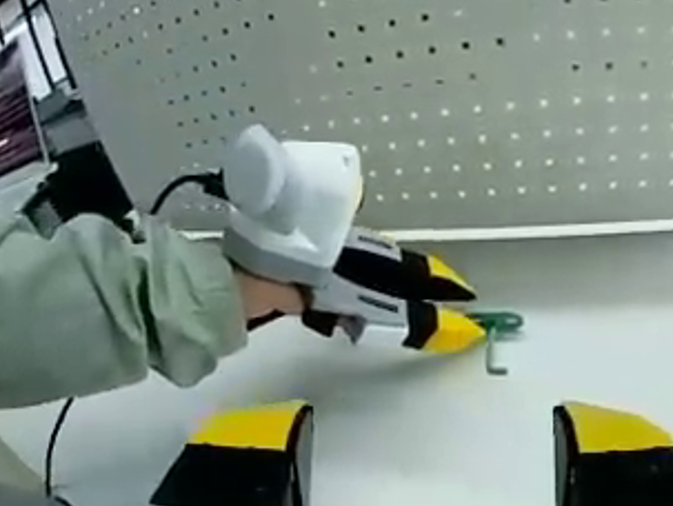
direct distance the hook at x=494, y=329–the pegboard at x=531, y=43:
8.1 in
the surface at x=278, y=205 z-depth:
8.7 in
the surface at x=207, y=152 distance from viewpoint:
18.7 in
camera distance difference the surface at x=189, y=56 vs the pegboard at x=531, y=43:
4.9 in
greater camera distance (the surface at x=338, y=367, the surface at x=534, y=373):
the surface at x=338, y=367
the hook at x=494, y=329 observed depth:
12.5 in
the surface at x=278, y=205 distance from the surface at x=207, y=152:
11.3 in
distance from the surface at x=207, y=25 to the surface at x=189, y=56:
1.6 in
